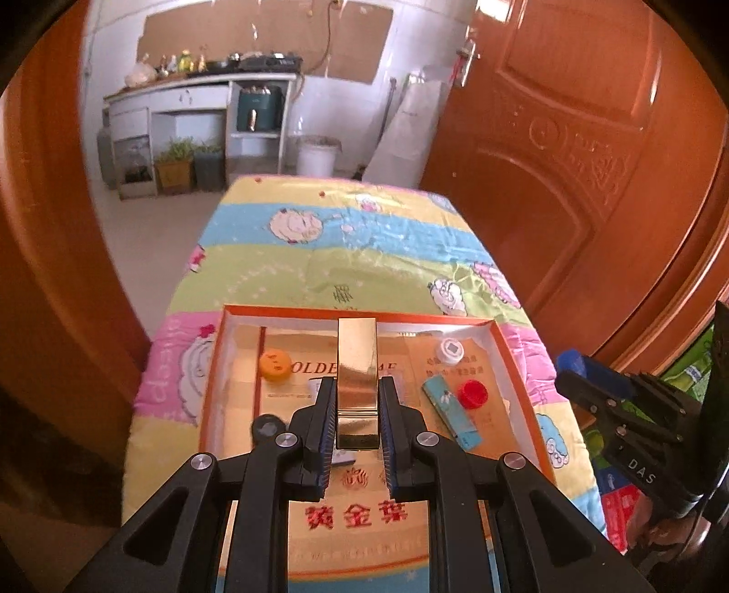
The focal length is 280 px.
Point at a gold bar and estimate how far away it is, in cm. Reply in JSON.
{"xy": [358, 427], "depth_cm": 10.8}
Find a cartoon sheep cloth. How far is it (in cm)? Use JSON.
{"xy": [558, 451], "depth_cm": 23.8}
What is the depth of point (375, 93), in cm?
152.9
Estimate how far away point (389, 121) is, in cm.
167.0
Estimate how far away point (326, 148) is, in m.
1.457
